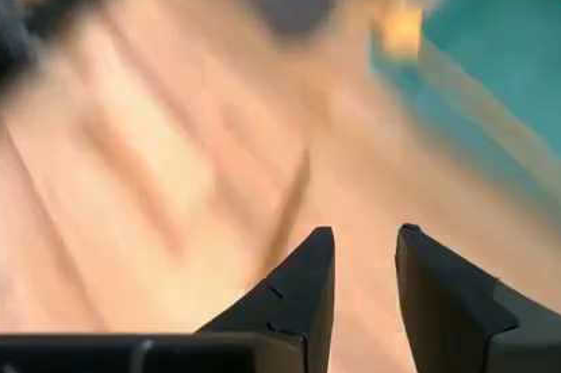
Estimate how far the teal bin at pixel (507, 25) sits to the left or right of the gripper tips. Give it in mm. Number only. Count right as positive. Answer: 115
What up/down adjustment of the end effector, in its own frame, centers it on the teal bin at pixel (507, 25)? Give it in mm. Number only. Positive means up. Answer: 41
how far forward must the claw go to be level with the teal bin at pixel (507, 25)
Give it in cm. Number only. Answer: 22.5
